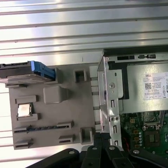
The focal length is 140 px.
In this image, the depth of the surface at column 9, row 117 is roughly 38.1 centimeters.
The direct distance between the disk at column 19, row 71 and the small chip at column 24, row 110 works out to 16.9 centimeters.
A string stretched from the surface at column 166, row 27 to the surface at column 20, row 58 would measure 41.8 centimeters.
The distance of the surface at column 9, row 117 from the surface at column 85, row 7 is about 36.7 centimeters.
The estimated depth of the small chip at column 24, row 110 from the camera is 36.4 centimeters.
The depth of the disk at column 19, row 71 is 22.8 centimeters.
